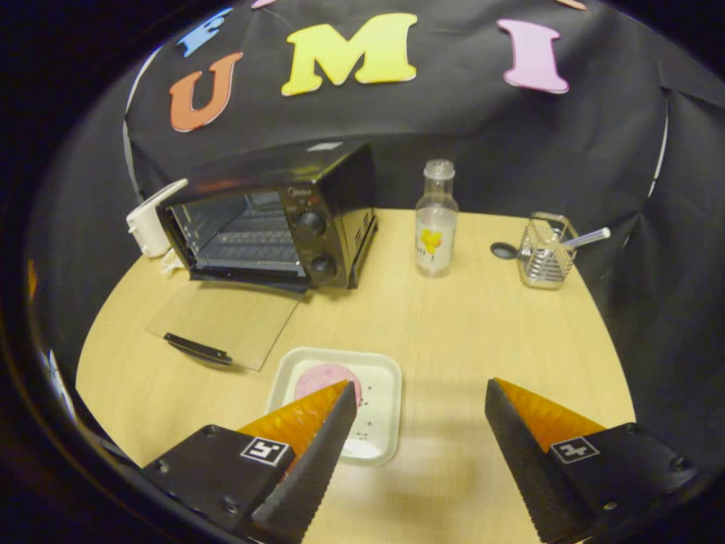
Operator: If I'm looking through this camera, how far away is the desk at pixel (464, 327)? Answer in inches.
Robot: The depth is 13.9 inches.
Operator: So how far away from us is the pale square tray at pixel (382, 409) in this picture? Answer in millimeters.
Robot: Maybe 260 millimeters.
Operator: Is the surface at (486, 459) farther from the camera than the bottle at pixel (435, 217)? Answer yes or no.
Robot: no
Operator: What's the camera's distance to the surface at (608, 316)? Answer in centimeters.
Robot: 61.7 centimeters, roughly.
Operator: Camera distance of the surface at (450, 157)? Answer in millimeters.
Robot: Maybe 590 millimeters.
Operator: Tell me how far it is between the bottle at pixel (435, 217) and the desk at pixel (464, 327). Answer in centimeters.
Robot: Best guess: 19.0 centimeters.
